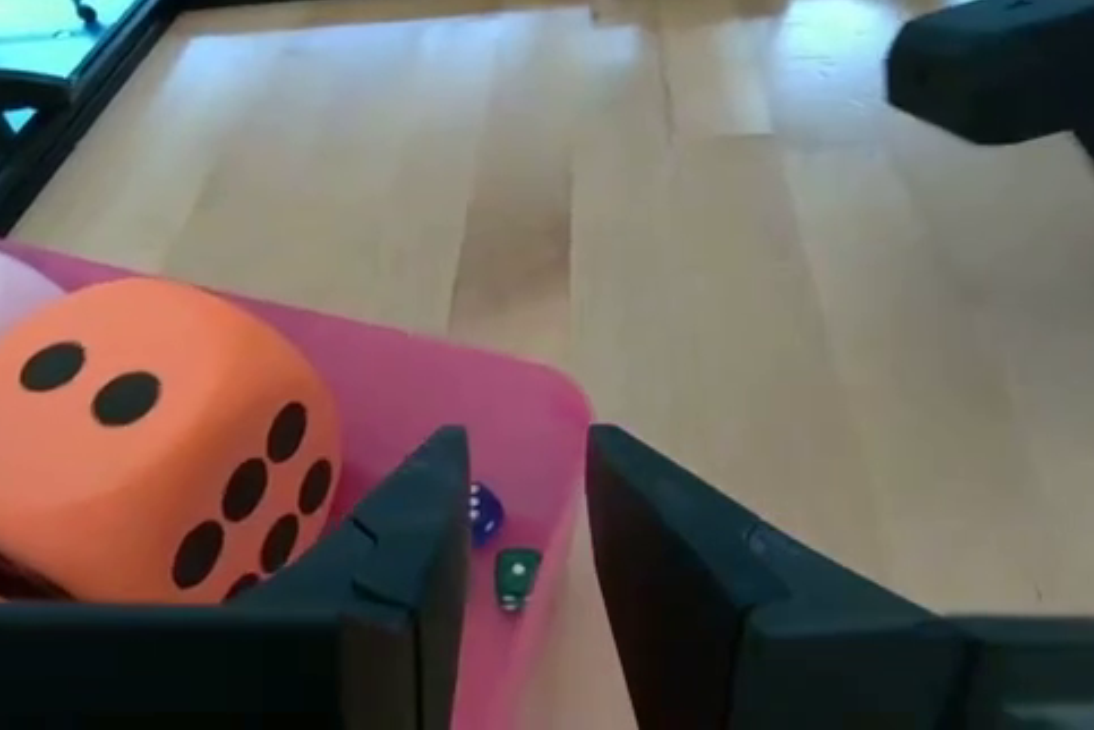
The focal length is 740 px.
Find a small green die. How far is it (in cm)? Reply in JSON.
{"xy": [517, 561], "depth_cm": 21.1}
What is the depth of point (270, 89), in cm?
43.5
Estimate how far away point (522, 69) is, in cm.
40.9
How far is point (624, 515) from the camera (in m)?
0.085
